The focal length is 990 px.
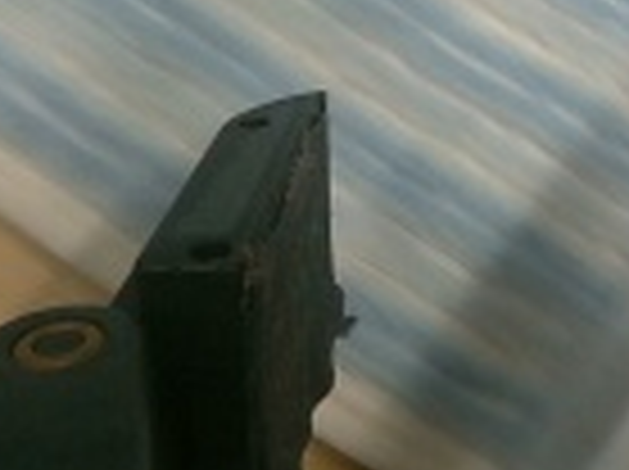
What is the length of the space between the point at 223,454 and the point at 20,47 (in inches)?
3.00

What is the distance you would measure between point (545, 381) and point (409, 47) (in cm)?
4.8

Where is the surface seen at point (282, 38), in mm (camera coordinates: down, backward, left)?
(-27, -133, 4)

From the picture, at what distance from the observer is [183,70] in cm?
13.2

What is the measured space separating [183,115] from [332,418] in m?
0.043

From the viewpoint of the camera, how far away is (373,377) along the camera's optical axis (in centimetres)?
12.5

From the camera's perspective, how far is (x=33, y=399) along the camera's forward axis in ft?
0.225

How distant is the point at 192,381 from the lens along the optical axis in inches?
3.00

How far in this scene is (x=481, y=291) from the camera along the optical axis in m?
0.126

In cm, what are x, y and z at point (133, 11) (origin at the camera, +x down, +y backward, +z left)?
(-3.0, -13.4, 2.4)

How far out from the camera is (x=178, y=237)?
79 millimetres

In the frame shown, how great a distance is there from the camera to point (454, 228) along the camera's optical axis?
0.127 metres

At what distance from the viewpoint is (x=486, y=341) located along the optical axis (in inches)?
4.94

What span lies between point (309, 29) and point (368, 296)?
3.7cm

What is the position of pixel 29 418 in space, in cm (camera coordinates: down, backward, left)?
(1.1, -6.7, 1.8)

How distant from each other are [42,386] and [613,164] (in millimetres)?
85

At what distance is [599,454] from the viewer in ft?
0.400
